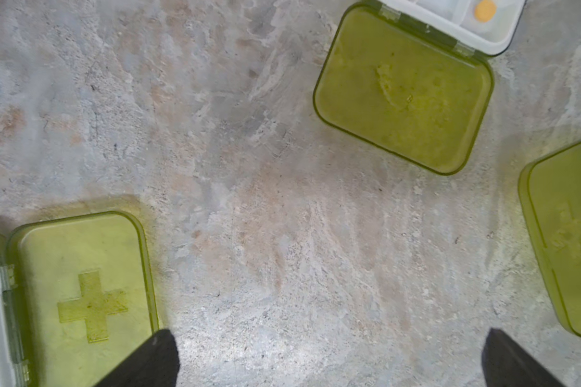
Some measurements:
I need to move sideways to line up with the green lid located at (576, 218), and the move is 163 millimetres right.
